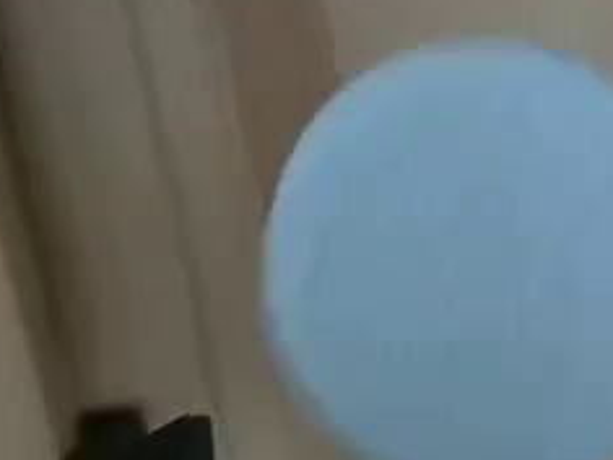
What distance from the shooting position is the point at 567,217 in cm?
8.2

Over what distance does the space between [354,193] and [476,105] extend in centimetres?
1.5

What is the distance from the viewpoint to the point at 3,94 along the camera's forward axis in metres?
0.238

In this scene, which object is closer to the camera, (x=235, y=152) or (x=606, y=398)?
(x=606, y=398)

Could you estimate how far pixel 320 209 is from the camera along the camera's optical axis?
86mm

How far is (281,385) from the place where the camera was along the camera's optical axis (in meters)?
0.229

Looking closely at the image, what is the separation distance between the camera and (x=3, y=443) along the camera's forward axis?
0.637 feet

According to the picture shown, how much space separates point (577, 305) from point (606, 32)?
0.485 feet

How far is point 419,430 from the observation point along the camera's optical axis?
85mm

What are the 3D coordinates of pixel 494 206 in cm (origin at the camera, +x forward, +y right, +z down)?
(8.3, 1.9, -0.2)

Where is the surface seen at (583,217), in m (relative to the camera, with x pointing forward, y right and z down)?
(0.082, 0.028, -0.001)

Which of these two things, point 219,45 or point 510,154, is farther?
point 219,45

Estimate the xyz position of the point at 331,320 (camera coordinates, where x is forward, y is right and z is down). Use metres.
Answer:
(0.086, 0.003, 0.009)

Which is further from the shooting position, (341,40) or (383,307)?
(341,40)

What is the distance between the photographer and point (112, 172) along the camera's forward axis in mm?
234

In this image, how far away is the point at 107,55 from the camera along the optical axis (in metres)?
0.233

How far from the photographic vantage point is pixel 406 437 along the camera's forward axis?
85 millimetres

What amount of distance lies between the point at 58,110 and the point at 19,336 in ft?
0.220

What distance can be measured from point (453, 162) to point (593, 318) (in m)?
0.021
